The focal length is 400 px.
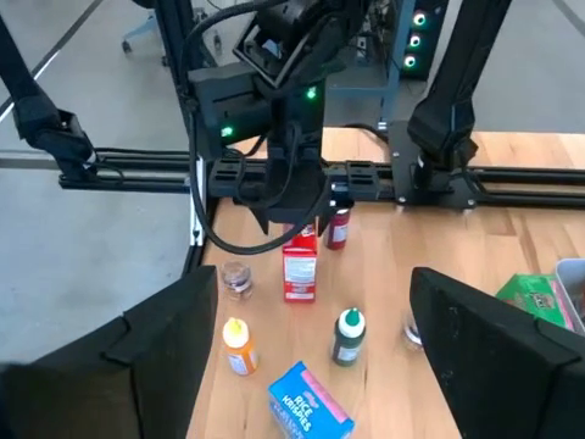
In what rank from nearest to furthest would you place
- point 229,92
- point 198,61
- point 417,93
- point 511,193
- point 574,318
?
point 229,92 → point 574,318 → point 198,61 → point 511,193 → point 417,93

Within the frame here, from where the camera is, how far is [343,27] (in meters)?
0.315

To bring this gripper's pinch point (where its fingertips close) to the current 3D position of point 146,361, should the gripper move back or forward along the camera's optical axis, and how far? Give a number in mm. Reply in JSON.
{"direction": "back", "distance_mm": 47}

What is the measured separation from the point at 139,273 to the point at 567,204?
1.419 m

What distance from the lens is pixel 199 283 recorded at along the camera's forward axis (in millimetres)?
92

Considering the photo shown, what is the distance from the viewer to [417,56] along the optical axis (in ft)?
7.348

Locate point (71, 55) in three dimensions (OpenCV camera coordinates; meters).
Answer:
(-1.515, -1.122, 2.639)

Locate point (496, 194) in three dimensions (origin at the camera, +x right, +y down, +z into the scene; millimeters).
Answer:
(330, -40, 647)

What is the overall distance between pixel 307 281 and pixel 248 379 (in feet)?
0.462

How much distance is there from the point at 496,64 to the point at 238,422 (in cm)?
272.8

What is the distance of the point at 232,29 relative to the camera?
9.048ft

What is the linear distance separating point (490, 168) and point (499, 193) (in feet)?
0.182

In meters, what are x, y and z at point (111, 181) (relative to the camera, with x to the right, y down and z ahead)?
(-0.320, -0.068, 0.688)

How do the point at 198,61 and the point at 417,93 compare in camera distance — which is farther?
the point at 417,93

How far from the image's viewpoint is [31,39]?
9.148 ft

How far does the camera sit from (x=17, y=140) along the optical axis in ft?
6.930

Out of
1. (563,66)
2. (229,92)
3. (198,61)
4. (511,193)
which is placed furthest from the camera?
(563,66)

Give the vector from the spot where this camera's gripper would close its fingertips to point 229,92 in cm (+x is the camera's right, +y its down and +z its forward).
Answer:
(-5.9, -12.3, 21.4)

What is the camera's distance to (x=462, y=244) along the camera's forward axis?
604mm

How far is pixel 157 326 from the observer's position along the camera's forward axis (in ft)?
0.230

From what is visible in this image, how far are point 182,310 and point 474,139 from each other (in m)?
0.791

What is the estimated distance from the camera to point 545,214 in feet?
2.092

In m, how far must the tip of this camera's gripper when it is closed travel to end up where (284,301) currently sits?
0.451

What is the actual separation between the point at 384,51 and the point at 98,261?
1871 mm

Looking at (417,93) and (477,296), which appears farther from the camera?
(417,93)

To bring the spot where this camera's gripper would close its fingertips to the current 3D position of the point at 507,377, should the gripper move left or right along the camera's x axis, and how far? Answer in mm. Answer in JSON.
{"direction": "right", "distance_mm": 30}

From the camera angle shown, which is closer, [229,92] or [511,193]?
[229,92]
